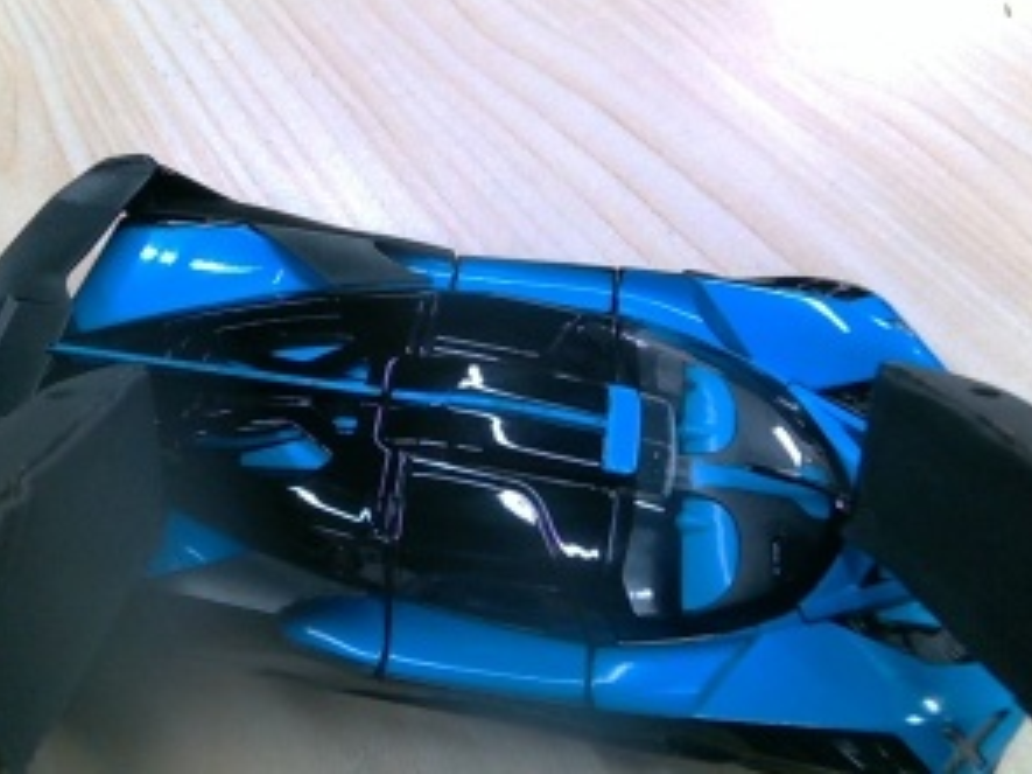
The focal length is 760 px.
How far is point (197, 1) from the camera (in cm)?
18.8
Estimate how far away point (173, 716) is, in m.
0.110
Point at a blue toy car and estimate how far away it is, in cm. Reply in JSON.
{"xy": [536, 446], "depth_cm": 9.1}
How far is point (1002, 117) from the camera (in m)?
0.162
